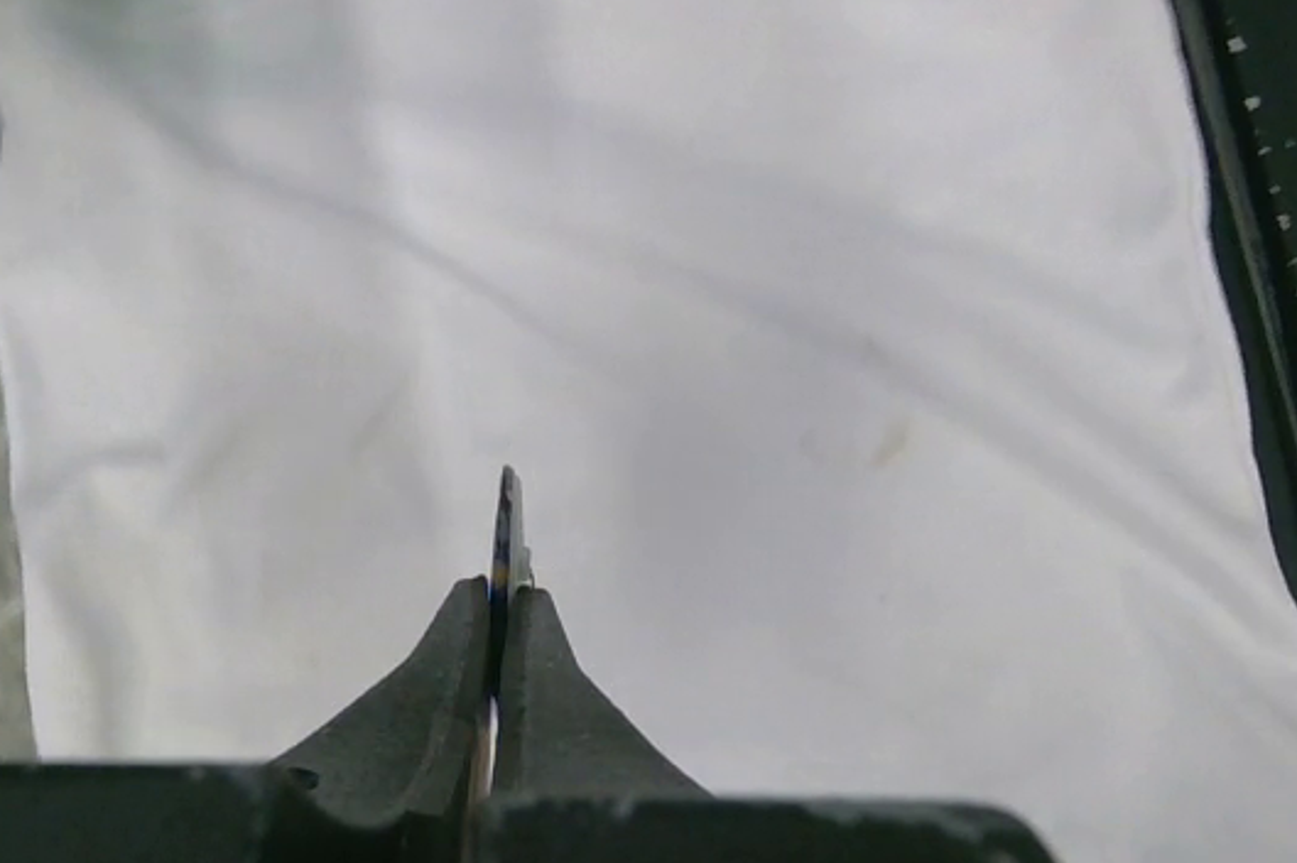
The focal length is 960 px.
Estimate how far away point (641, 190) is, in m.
0.333
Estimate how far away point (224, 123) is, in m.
0.360
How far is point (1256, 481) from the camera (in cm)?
29.5
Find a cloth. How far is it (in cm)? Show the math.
Pixel: (766, 221)
Endpoints: (26, 594), (1249, 453)
Size in the image = √((1249 - 26)² + (594 - 453)²) = 1231 px
True size ≈ 41.8 cm
Distance from the camera = focal length × true size / size in the image = 960 × 41.8 / 1231 = 32.6 cm
